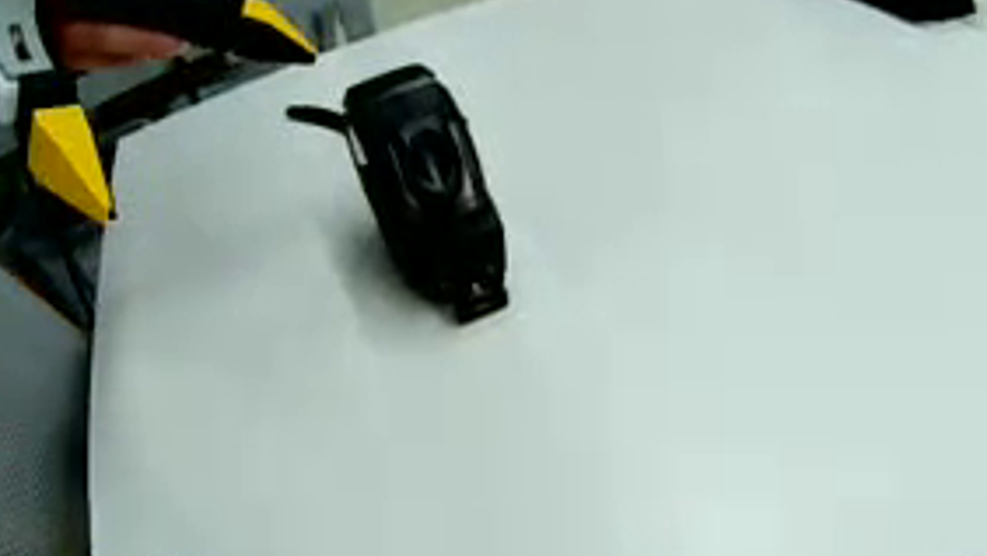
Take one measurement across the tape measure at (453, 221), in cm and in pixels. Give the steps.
Real size ~ 11.3 cm
Opposite edges: (356, 86), (507, 296)
Size in the image = sqrt((507 - 356)**2 + (296 - 86)**2) = 259 px
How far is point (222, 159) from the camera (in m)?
0.451
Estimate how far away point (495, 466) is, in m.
0.232
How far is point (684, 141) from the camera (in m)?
0.379
